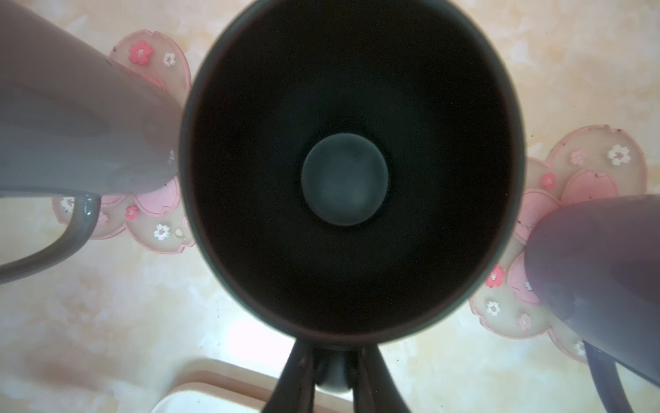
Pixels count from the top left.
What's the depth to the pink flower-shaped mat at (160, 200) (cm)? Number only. 17.6
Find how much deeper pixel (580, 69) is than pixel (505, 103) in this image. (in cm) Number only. 10.3
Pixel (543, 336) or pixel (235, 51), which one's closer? pixel (235, 51)
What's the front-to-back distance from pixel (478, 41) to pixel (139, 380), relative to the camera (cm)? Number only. 11.4
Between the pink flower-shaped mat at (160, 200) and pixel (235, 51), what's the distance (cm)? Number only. 15.2
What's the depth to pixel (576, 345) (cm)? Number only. 16.6
